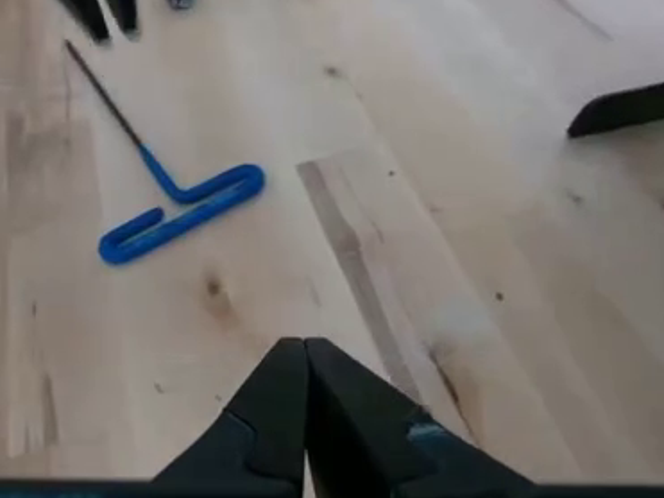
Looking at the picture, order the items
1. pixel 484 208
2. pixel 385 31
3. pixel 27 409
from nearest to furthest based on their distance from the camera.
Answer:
pixel 27 409
pixel 484 208
pixel 385 31

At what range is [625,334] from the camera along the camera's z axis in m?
0.217

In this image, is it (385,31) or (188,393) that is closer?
(188,393)

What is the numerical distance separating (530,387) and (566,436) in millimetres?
18

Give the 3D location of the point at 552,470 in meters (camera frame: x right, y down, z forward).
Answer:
(0.067, 0.068, 0.187)

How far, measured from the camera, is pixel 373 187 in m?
0.257

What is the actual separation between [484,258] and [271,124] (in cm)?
11.9

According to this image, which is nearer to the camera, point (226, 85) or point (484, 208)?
point (484, 208)

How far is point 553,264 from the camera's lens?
23.4 centimetres

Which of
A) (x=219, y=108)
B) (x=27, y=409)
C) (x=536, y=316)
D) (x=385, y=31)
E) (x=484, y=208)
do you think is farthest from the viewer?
(x=385, y=31)

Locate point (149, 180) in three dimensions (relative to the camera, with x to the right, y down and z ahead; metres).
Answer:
(-0.085, -0.032, 0.260)

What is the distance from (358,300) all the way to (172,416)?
8.1cm

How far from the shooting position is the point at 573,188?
25.7 centimetres

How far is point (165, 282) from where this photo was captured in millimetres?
226

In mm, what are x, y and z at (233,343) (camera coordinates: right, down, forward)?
(-37, 35, 211)

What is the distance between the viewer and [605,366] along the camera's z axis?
209 millimetres

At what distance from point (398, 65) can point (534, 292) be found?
144 mm

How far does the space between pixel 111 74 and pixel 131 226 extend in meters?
0.116

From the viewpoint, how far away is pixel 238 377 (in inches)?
7.98

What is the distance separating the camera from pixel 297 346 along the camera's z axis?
0.324ft

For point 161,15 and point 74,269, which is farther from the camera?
point 161,15

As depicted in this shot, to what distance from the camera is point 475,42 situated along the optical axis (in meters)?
0.319
